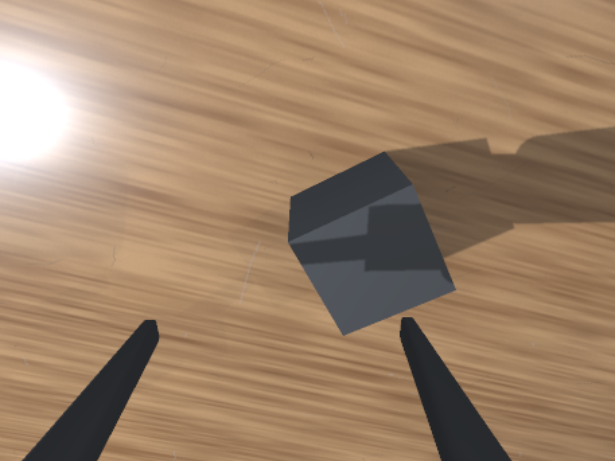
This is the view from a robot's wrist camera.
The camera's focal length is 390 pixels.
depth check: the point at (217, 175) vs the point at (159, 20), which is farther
The point at (217, 175)
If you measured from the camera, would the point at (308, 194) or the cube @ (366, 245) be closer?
The cube @ (366, 245)
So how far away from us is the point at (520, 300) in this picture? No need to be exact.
7 in
